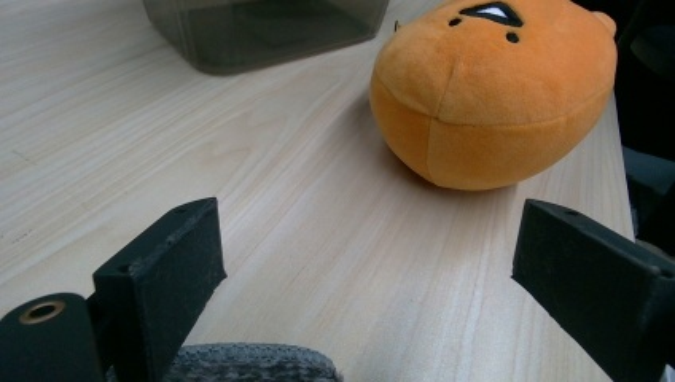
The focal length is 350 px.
What is the distance between the camera and the surface at (658,72) in centimeters? A rough figure will do.
32
Compared with the surface at (666,166), is the surface at (486,107) closer to the camera?
Yes
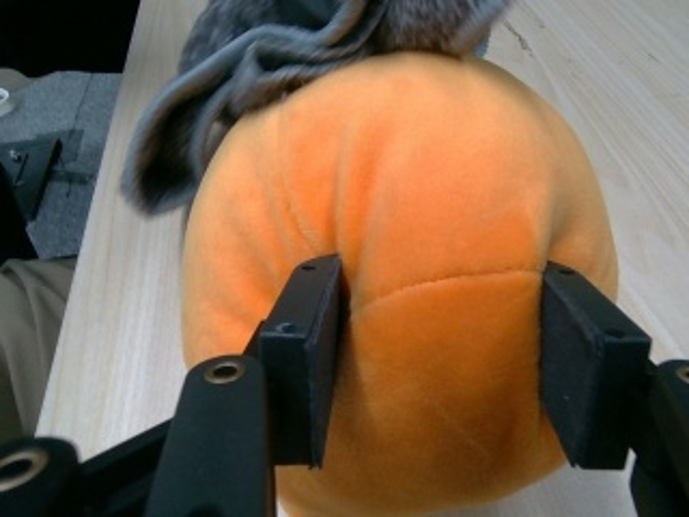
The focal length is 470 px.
What is the distance between the camera and the surface at (571,173) in centimeters? A rough figure will do.
10
Compared with the surface at (535,371), is the surface at (22,347) closer to the camera?
No
